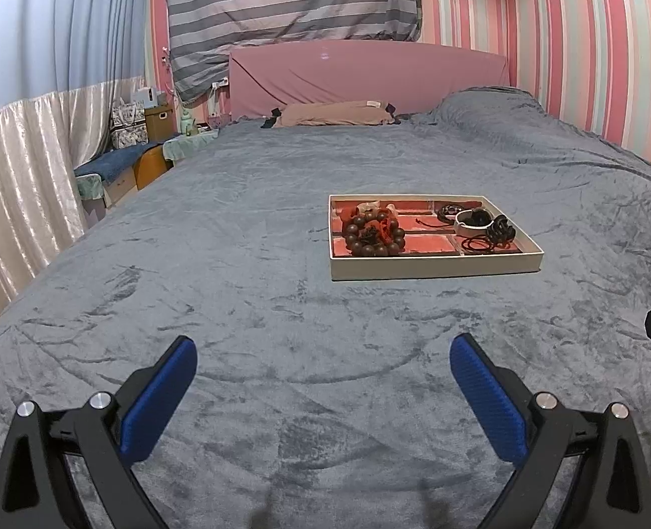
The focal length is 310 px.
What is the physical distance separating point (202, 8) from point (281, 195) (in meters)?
1.88

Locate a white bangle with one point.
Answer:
(468, 222)

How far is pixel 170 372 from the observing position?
8.7 cm

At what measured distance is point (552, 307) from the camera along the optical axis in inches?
13.15

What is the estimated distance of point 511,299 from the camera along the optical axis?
35.6 cm

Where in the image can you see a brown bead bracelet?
(373,234)

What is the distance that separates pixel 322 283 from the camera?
0.41 metres

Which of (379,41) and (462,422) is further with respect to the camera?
(379,41)

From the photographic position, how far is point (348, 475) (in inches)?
7.72

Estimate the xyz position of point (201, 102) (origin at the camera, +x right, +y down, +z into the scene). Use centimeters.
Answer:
(-91.8, -118.2, 192.3)

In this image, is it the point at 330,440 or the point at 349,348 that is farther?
the point at 349,348

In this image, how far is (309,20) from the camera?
1.56m

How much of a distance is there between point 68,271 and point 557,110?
222.6 centimetres

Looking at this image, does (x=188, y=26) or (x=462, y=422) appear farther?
(x=188, y=26)

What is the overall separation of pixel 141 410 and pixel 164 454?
0.665 feet

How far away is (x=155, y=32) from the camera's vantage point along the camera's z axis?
1580mm

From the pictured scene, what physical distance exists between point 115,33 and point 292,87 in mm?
1384

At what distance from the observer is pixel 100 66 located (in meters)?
1.28

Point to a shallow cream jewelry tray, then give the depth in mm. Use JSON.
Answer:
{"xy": [436, 267], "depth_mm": 395}

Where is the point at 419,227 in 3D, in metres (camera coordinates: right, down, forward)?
(0.169, -0.066, 0.535)

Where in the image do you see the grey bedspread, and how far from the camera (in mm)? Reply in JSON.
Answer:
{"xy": [220, 292], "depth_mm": 396}

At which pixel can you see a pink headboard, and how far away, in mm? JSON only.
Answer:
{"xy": [365, 76], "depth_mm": 1730}

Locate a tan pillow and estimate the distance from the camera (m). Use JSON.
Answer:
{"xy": [335, 112], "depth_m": 1.692}
